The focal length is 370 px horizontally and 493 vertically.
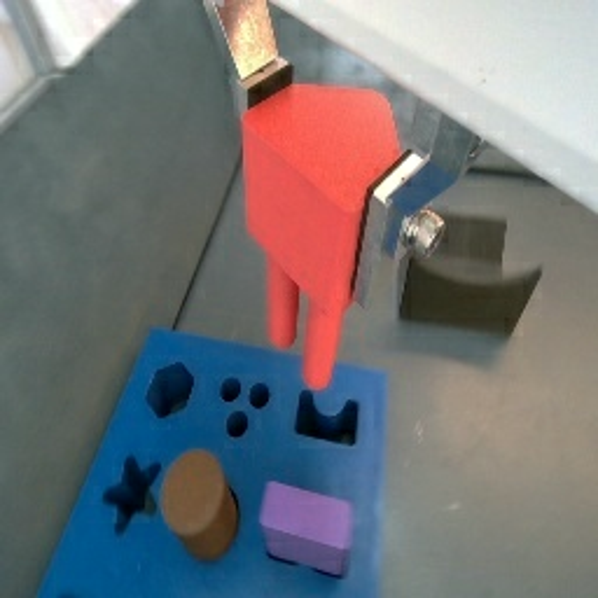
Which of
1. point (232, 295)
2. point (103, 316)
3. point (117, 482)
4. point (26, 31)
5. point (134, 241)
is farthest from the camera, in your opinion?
point (26, 31)

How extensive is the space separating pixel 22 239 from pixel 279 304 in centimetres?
27.9

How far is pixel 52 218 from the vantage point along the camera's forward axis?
1.141 feet

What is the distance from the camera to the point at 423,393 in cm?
36.5

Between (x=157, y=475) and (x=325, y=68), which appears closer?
(x=157, y=475)

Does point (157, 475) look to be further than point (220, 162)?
No

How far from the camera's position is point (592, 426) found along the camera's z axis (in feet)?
1.112

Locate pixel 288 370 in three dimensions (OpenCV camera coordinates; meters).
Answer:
(-0.003, 0.046, 0.329)

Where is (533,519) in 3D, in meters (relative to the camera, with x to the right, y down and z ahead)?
(0.202, 0.137, 0.303)

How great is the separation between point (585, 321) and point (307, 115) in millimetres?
418

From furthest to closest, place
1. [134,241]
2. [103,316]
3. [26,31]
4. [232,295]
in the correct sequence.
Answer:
1. [26,31]
2. [232,295]
3. [134,241]
4. [103,316]

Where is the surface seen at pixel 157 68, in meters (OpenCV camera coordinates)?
(-0.180, -0.234, 0.487)

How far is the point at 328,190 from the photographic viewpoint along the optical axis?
113 millimetres

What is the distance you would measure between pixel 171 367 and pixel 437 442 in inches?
10.01

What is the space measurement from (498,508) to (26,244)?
1.473 feet

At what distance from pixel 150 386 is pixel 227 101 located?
1.284ft

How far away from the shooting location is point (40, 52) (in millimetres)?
804

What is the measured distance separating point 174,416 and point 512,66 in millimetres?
303

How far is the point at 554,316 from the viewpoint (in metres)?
0.402

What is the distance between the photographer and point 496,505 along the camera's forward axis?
1.017ft

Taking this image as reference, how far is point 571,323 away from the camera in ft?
1.301

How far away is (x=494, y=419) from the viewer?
0.348m

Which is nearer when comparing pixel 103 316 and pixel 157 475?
pixel 157 475
